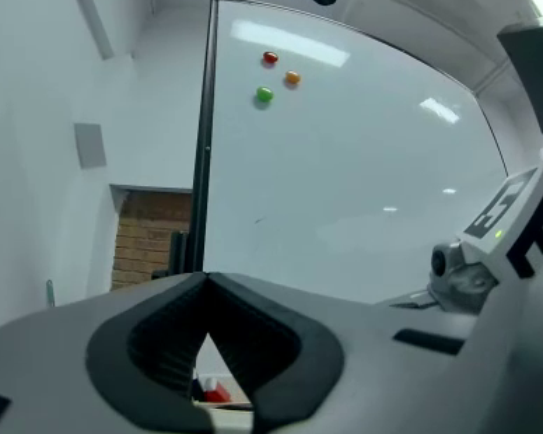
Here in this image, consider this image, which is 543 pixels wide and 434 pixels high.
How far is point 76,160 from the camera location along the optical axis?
0.636 metres

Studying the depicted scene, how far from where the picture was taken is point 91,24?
0.472m

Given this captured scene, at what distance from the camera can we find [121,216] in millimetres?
869

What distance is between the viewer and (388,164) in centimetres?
37.2

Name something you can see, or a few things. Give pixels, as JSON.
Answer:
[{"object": "box", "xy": [219, 415]}]

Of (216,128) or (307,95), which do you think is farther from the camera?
(307,95)

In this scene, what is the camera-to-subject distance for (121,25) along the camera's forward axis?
0.656 meters

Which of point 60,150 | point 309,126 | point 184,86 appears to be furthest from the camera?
point 184,86

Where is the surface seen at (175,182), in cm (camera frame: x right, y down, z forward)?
(-42.5, -14.7, 87.2)

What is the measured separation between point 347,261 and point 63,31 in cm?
113.4

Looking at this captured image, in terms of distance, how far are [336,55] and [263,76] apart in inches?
8.69

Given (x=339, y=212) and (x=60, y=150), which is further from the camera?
(x=60, y=150)

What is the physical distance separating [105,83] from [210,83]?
92.8cm

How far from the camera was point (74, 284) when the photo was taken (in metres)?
0.630

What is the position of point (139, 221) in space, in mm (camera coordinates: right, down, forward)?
(-632, 46, 901)

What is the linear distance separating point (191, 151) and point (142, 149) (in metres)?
0.245

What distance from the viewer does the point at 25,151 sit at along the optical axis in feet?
1.141

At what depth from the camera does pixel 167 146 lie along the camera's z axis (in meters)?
0.881
